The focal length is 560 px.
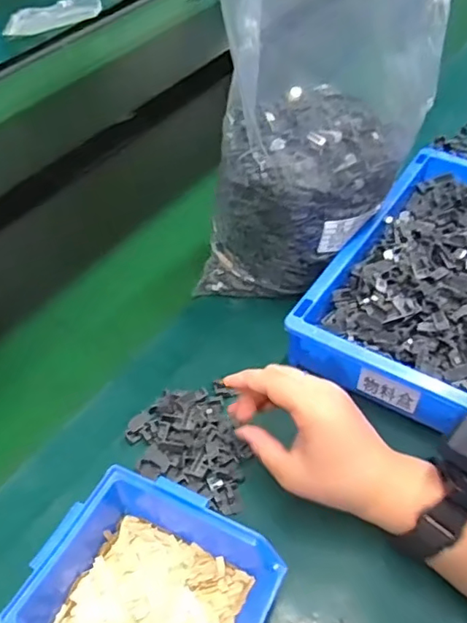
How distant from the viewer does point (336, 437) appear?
354mm

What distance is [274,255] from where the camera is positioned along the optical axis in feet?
1.737

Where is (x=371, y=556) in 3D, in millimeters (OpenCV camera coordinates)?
(98, 176, 380)

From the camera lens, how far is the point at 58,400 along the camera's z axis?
0.474 m

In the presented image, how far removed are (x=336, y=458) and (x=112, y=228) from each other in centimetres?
60.2

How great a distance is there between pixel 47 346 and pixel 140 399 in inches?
4.28

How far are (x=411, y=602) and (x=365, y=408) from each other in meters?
0.170

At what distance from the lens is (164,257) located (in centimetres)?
68.4

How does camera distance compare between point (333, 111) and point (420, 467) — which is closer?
point (420, 467)

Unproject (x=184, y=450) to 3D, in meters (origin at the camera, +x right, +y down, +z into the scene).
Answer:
(-0.040, 0.114, 0.439)

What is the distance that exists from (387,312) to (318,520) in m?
0.197

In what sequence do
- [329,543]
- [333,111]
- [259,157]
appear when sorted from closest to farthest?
[329,543]
[259,157]
[333,111]

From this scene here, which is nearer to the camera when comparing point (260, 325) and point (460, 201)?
point (260, 325)

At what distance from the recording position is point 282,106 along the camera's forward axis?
53.6 centimetres

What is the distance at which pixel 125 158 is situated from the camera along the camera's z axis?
84.5 cm

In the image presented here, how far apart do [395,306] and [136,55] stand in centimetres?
64.3

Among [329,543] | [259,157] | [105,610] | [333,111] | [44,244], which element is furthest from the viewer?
[44,244]

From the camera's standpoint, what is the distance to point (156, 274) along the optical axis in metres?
0.642

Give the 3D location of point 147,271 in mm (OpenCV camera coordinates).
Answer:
(-101, -42, 654)

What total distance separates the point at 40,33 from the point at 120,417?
103.3 centimetres

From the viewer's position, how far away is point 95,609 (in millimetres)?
343

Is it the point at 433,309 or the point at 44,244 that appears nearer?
the point at 433,309

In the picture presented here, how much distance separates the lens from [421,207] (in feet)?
2.054
